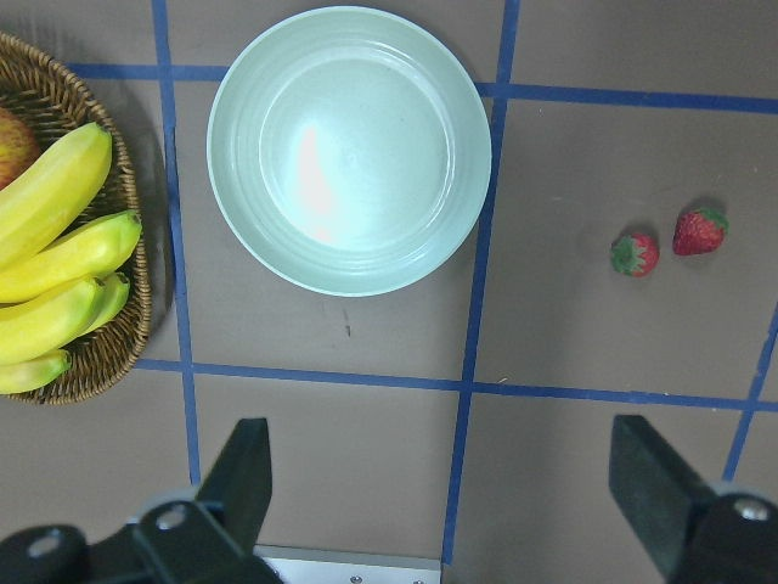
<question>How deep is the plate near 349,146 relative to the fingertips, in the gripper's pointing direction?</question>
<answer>270 millimeters</answer>
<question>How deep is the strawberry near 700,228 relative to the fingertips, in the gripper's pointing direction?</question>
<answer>255 millimeters</answer>
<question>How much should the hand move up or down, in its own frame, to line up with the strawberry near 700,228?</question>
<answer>32 millimeters up</answer>
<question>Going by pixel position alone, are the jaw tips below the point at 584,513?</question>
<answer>no</answer>
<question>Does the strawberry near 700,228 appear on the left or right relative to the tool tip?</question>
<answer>right</answer>
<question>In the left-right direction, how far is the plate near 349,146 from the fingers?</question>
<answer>53 millimeters to the left</answer>
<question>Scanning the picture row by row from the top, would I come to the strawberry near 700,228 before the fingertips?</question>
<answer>yes</answer>
